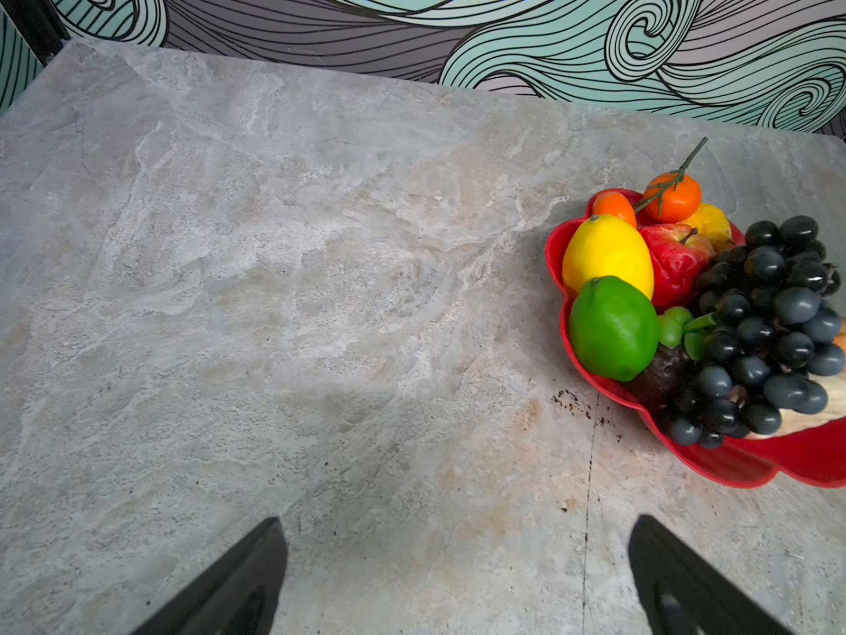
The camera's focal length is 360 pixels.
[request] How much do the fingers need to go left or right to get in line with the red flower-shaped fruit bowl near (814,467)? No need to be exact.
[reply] Should be 23 centimeters to the right.
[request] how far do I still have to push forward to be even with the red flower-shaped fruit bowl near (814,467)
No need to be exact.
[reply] Something like 10 centimeters.
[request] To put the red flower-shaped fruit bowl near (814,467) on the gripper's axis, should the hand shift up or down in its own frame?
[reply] Go down.
